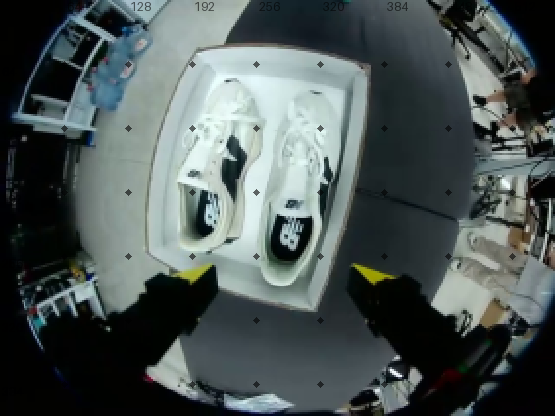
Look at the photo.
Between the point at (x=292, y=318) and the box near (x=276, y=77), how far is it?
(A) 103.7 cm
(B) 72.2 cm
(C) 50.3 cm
(C)
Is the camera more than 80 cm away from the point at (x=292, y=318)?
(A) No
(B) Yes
(A)
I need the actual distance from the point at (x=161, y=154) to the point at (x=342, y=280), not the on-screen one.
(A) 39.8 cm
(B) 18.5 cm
(A)
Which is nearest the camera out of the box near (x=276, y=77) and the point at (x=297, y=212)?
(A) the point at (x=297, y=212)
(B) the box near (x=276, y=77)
(A)
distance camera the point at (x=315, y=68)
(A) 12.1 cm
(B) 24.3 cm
(B)
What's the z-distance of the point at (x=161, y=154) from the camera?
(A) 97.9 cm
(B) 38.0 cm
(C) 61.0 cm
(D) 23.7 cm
(D)
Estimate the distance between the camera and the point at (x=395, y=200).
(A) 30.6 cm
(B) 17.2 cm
(A)
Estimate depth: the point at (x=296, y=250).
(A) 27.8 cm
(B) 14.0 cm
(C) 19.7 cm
(A)
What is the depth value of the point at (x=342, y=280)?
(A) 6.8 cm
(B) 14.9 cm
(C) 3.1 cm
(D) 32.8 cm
(D)
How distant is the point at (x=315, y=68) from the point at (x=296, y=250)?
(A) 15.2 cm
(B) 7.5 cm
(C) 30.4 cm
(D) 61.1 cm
(C)
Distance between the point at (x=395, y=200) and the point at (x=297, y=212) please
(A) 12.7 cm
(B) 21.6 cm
(B)
